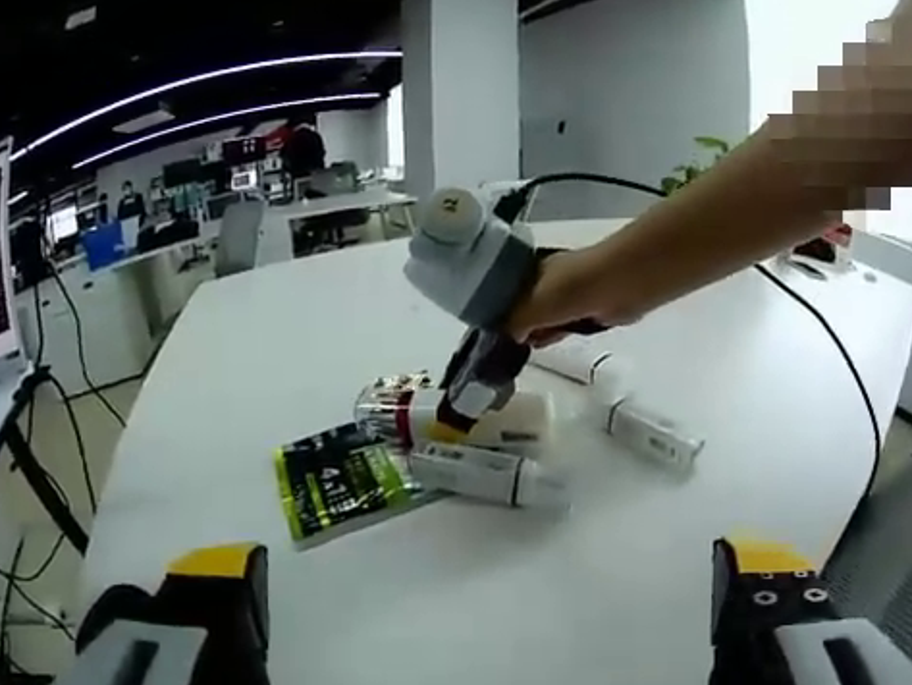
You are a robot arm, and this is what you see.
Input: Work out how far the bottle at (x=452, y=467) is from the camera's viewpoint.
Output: 286 mm
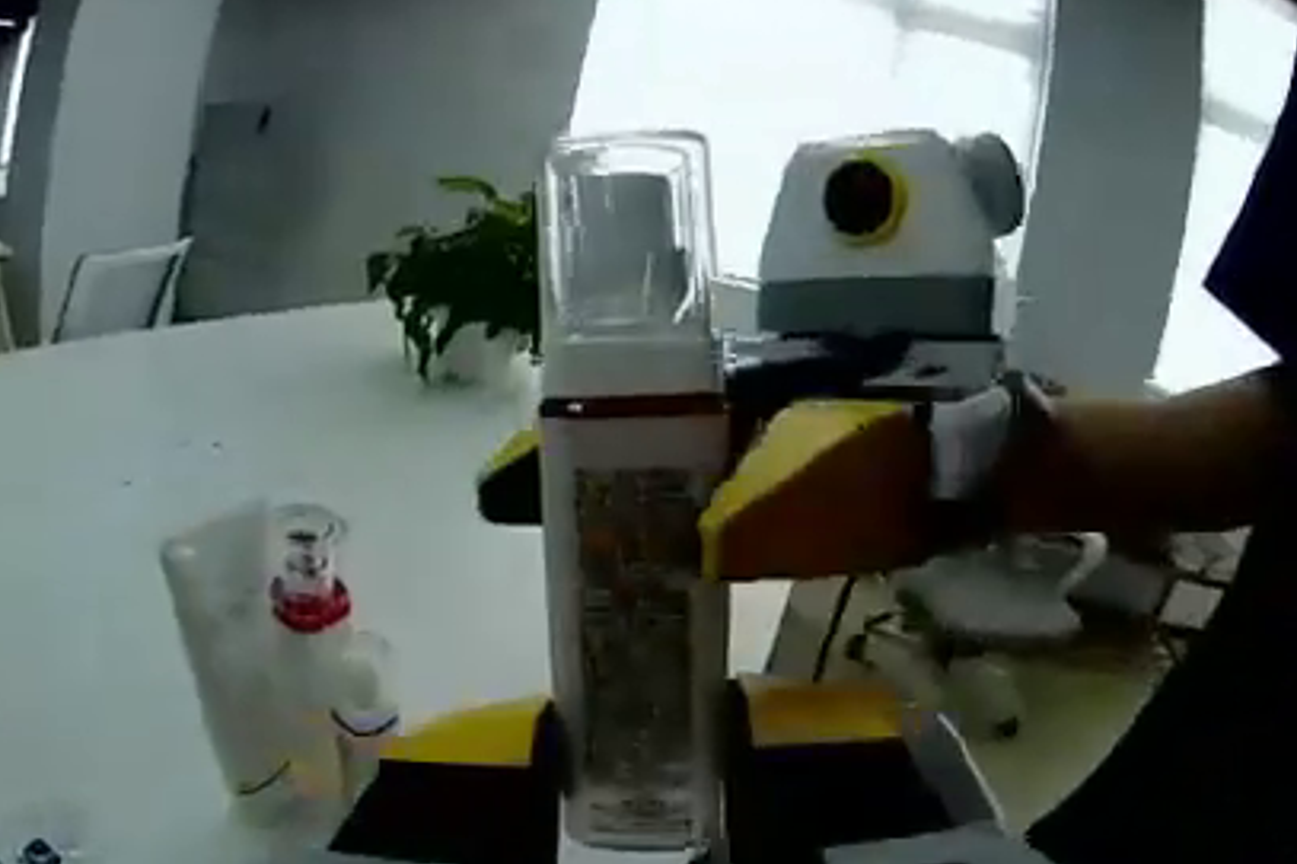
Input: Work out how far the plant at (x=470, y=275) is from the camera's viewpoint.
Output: 1029 mm
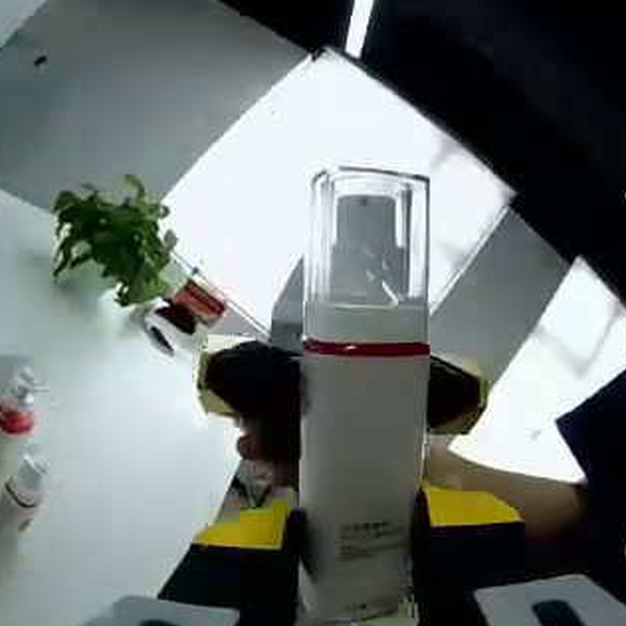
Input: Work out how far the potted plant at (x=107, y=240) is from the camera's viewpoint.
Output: 900 mm
